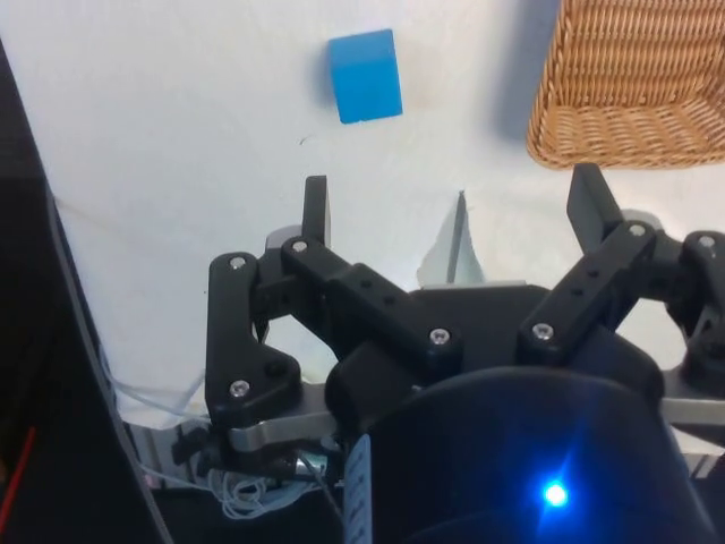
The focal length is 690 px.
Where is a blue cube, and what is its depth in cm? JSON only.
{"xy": [366, 75], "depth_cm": 51.6}
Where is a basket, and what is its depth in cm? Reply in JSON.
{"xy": [636, 79], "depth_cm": 56.7}
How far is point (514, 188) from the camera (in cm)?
65.0
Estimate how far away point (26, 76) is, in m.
0.56
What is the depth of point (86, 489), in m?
0.99
